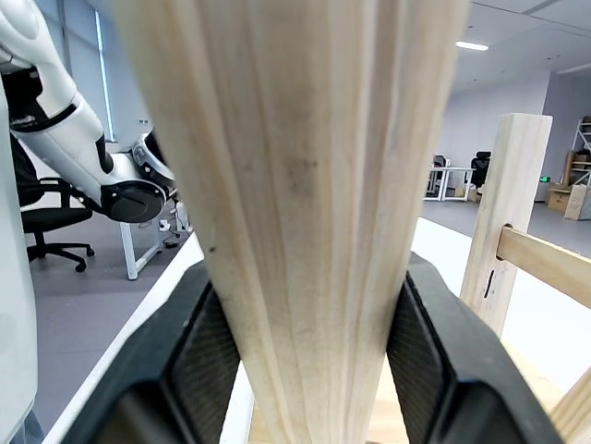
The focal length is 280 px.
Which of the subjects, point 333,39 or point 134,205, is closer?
point 333,39

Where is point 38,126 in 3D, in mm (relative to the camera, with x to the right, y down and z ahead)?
(-259, -106, 269)

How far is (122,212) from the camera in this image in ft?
1.224

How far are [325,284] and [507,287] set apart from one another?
26.2cm

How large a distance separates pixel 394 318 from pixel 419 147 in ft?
0.147

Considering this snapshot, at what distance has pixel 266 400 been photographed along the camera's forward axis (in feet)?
0.298

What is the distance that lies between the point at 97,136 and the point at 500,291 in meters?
0.445

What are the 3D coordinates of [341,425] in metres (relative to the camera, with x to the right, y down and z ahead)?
(0.012, 0.063, 0.094)

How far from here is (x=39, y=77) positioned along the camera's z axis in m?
0.244

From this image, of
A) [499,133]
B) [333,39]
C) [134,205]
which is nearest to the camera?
[333,39]

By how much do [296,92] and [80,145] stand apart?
1.213 feet

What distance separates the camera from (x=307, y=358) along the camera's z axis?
7.3cm

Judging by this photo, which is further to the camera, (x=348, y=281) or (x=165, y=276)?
(x=165, y=276)

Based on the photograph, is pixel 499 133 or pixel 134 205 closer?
pixel 499 133

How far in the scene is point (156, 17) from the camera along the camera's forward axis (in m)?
0.037

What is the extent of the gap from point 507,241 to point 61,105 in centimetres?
42.6

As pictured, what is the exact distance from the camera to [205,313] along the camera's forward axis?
6.2 centimetres

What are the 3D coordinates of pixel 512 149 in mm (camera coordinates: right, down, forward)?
(156, -65, 210)

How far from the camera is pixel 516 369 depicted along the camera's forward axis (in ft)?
0.167

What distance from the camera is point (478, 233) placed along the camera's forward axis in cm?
23.9

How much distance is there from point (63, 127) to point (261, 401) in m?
0.342

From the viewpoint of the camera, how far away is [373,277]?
6.1 centimetres

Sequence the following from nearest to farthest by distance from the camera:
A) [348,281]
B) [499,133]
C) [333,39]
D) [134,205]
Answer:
[333,39] < [348,281] < [499,133] < [134,205]
